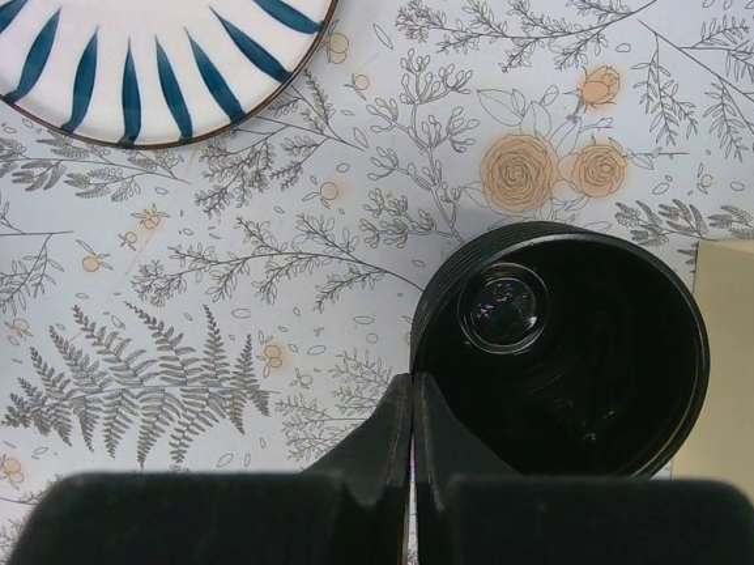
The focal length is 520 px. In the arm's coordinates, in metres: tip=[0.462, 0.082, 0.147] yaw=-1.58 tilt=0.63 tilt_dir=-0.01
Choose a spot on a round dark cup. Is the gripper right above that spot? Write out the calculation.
Round dark cup: pixel (562, 343)
Spot straight below the gripper: (416, 297)
Error right in the picture ≈ 0.064 m
Error up in the picture ≈ -0.009 m
Picture right, in the arm's axes = (cos(yaw), sin(yaw)) = (cos(-1.58), sin(-1.58)) = (-0.009, -1.000)
Picture up, in the arm's axes = (-sin(yaw), cos(yaw)) = (1.000, -0.009)
Move = error right × picture right + error up × picture up = 0.064 × (-0.009, -1.000) + (-0.009) × (1.000, -0.009) = (-0.010, -0.064) m
Target = tip + move = (0.462, 0.082) + (-0.010, -0.064) = (0.452, 0.018) m
Distance to move = √((-0.010)² + (-0.064)²) = 0.065 m
Lined up (within 0.02 m)? 0.065 ≥ 0.02, so no
